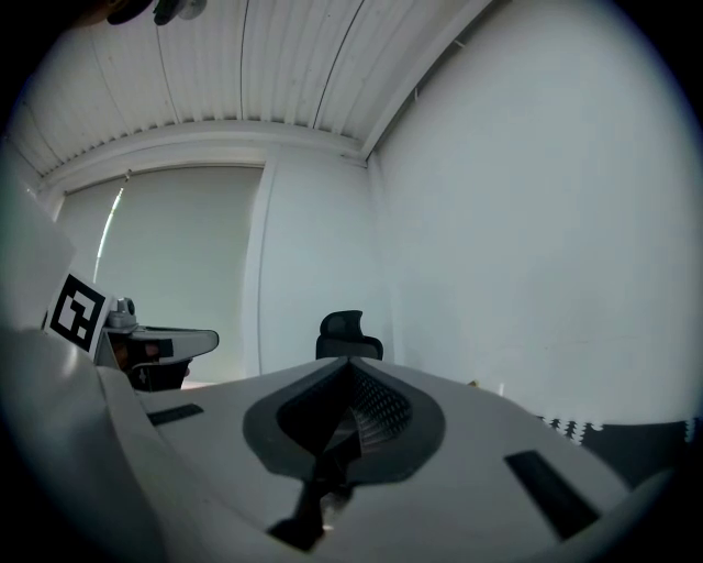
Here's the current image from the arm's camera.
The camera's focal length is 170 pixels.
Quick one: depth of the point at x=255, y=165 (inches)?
48.9 inches.
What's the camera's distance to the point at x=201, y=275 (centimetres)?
95.6 centimetres.
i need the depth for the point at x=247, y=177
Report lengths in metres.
1.209 metres.
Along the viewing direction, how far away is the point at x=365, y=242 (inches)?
52.3 inches.
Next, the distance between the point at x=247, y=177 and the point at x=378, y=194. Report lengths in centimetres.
119.1 centimetres.
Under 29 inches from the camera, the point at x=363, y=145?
No.
